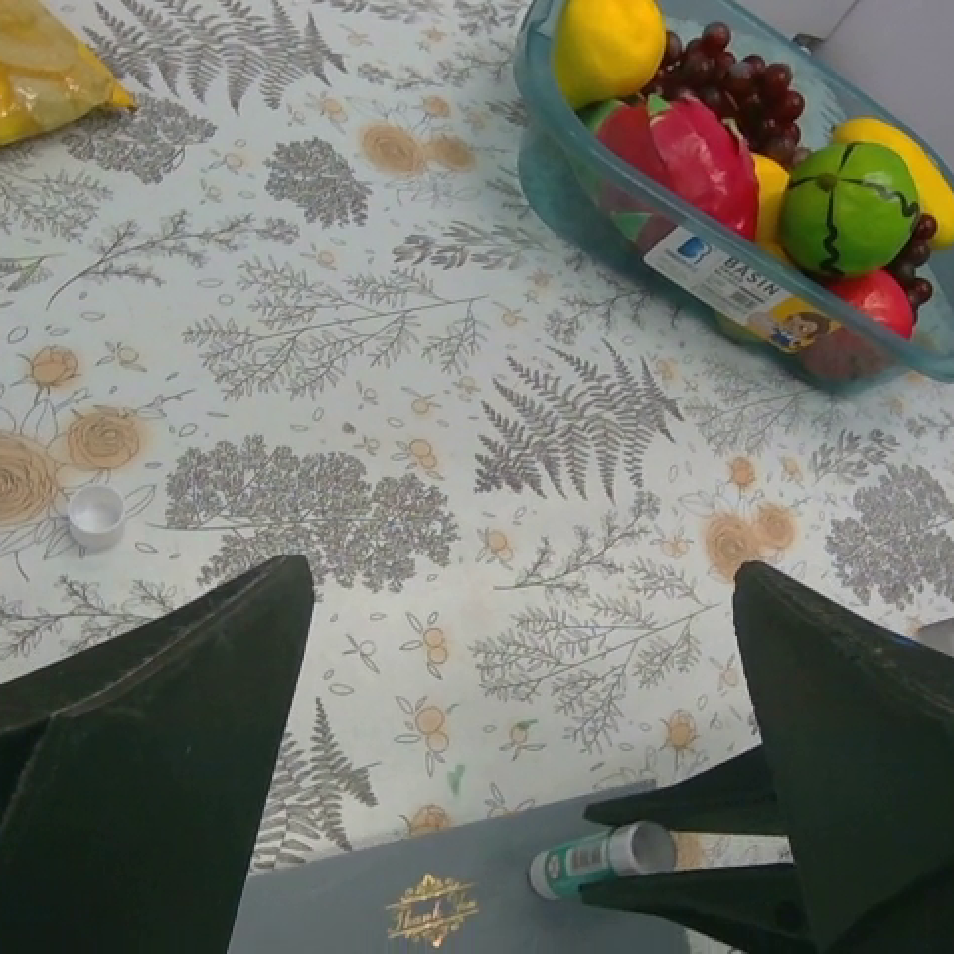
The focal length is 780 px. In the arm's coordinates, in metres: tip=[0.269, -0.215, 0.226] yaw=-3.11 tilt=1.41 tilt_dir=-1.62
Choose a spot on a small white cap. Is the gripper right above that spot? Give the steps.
Small white cap: at (98, 511)
Spot straight below the gripper: (283, 753)
Gap right in the image ≈ -0.088 m
Gap up in the image ≈ 0.082 m
Image right, in the arm's axes = (cos(yaw), sin(yaw)) = (cos(-3.11), sin(-3.11)) = (-1.000, -0.032)
Image up, in the arm's axes = (-sin(yaw), cos(yaw)) = (0.032, -1.000)
Move = gap right × image right + gap up × image up = -0.088 × (-1.000, -0.032) + 0.082 × (0.032, -1.000) = (0.091, -0.079) m
New position = tip + move = (0.269, -0.215) + (0.091, -0.079) = (0.360, -0.294) m
Length of the move = √(0.091² + (-0.079)²) = 0.121 m
Lined up (within 0.02 m)? 0.121 ≥ 0.02, so no
